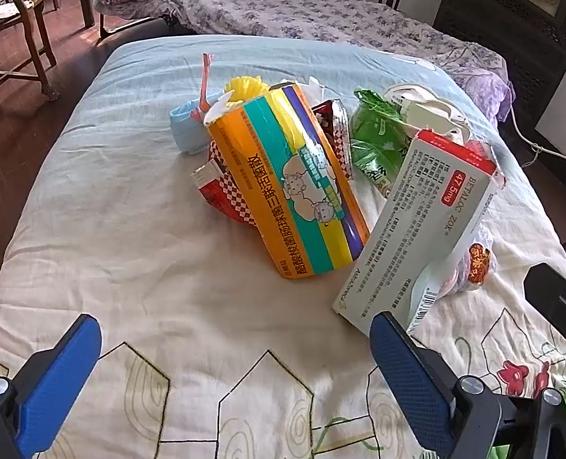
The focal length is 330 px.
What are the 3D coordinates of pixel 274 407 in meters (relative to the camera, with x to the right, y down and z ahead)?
(-0.002, 0.086, 0.145)

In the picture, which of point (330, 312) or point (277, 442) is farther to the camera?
point (330, 312)

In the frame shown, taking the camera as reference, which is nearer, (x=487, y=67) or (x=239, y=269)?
(x=239, y=269)

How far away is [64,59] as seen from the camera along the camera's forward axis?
1235 mm

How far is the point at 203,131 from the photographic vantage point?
23.3cm

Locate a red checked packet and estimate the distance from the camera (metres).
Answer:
[231, 202], 0.181 metres

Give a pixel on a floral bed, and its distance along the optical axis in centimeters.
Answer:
(290,2), 112.4 centimeters

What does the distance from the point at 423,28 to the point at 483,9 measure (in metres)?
0.314

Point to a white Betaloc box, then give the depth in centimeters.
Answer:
(420, 223), 14.9 centimeters

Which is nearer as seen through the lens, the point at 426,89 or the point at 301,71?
the point at 426,89

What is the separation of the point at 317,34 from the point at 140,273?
33.51 inches

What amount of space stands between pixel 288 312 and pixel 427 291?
0.245 feet

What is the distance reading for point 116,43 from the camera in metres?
1.344

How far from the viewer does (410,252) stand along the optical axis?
0.152m

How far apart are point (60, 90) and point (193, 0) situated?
27.36 inches

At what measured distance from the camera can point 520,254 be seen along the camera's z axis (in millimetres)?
229

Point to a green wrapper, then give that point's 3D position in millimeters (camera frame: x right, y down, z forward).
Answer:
(377,137), at (73, -69, 239)

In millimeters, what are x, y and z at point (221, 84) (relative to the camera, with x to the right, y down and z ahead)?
(-56, -140, 294)

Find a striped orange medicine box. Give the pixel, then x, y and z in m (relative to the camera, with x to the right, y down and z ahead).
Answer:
(290, 180), at (0.004, -0.024, 0.164)

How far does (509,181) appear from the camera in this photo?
0.283 metres

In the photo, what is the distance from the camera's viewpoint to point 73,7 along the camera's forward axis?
171.4 cm

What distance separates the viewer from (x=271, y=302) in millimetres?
179
